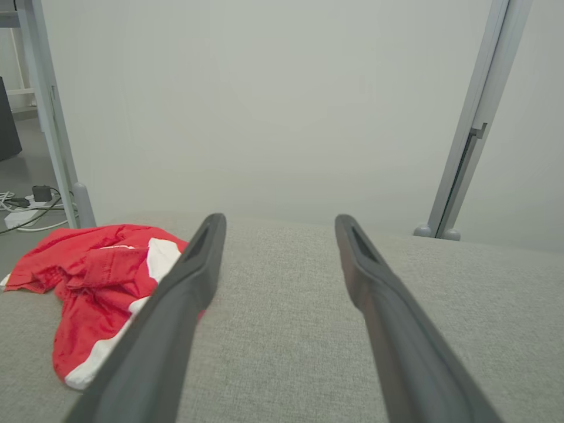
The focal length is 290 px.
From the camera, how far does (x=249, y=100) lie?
652mm

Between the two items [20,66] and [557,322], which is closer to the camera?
[557,322]

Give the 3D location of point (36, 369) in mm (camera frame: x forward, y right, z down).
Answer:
(218, -188, 122)

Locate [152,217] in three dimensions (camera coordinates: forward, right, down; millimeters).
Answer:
(473, -210, 9)

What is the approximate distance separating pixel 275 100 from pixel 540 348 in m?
0.599

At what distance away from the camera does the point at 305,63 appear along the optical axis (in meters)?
0.598

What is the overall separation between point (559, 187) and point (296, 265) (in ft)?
2.238

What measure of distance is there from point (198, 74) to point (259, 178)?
278mm

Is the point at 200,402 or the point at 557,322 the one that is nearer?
the point at 200,402

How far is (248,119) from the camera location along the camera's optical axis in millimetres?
672

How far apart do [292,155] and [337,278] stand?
1.398ft

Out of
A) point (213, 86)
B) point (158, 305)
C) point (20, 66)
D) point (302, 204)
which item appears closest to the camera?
point (158, 305)

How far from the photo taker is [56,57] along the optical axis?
2.234 feet

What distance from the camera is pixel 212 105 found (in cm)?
67.1

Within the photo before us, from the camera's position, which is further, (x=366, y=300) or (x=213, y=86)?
(x=213, y=86)

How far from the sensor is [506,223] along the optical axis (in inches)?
26.53

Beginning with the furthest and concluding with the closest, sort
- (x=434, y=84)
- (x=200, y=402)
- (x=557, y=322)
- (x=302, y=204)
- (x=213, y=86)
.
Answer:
(x=302, y=204), (x=213, y=86), (x=434, y=84), (x=557, y=322), (x=200, y=402)

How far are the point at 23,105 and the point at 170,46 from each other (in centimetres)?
281.2

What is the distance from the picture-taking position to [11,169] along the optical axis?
4.934ft

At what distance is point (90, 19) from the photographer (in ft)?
2.059

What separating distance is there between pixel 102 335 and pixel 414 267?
0.327 meters

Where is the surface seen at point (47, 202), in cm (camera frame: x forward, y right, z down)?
(114.1, -93.4, -3.6)

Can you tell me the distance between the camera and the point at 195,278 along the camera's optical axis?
7.9cm
